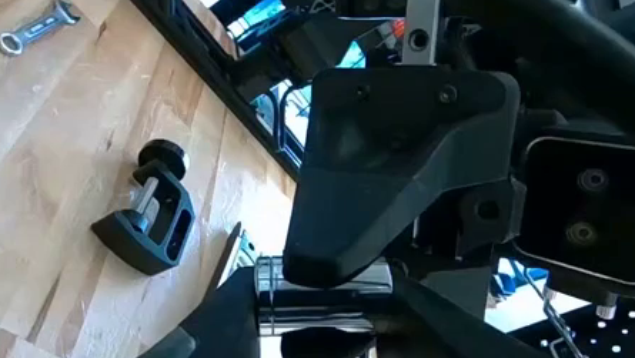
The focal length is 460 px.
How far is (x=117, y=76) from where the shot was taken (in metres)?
0.413

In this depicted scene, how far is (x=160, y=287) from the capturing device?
333mm

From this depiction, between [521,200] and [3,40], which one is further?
[3,40]

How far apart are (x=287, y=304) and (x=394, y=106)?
0.069 meters

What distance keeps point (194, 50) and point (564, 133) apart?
1.537 ft

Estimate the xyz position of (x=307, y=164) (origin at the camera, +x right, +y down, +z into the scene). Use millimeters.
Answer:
(-3, -3, 116)

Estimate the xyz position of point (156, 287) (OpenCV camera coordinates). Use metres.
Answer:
(-0.120, 0.081, 0.330)

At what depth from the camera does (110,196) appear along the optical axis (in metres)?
0.333

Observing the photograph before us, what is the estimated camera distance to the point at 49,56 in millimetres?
345

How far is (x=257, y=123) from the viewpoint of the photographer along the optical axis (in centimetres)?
61.2

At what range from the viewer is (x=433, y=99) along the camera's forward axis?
132mm

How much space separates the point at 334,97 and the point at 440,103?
0.030 meters

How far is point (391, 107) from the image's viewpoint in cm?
13.5

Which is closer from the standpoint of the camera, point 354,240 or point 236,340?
point 236,340

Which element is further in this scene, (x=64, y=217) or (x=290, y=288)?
(x=64, y=217)

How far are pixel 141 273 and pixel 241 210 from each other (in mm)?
186

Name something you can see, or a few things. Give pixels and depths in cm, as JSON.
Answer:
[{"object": "short shiny metal socket", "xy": [324, 297], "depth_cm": 9.2}]

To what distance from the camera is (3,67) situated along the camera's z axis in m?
0.299
